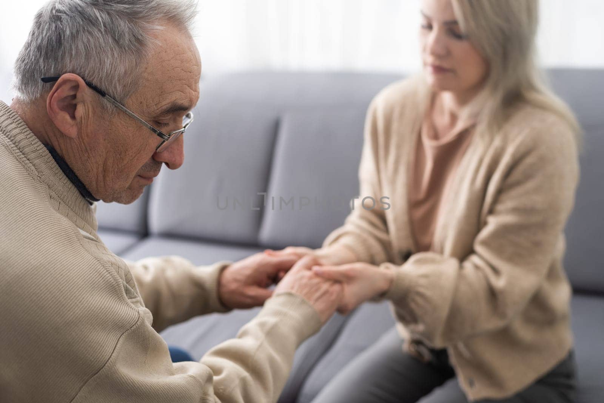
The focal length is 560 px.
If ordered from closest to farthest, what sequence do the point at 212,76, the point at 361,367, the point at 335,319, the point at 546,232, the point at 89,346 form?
1. the point at 89,346
2. the point at 546,232
3. the point at 361,367
4. the point at 335,319
5. the point at 212,76

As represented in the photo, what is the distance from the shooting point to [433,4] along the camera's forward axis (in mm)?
1241

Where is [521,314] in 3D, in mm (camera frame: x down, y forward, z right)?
(271, 1344, 531)

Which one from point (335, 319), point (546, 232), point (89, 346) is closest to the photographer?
point (89, 346)

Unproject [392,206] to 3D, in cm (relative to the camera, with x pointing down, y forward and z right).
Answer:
(1, 147, 24)

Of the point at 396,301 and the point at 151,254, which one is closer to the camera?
the point at 396,301

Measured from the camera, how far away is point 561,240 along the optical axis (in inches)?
52.7

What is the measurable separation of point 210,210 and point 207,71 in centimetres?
96

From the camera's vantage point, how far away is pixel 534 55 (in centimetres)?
129

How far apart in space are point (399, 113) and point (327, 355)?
734 mm

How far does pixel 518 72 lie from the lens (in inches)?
50.2

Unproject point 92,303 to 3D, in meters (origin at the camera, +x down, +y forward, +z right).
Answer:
(0.14, 0.75, -0.28)

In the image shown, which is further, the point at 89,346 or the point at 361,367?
the point at 361,367

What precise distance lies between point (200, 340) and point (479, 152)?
3.23ft

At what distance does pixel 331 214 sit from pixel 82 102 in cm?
131

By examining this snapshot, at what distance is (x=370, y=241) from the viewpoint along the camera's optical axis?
1.53m

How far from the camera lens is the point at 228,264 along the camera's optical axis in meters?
1.41

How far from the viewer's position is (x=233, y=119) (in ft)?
7.22

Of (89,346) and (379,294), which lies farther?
(379,294)

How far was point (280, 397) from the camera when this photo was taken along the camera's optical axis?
1.51 meters

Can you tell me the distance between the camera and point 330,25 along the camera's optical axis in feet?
8.09

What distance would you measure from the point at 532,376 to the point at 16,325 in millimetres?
1119

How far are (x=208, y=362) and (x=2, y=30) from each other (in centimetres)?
287
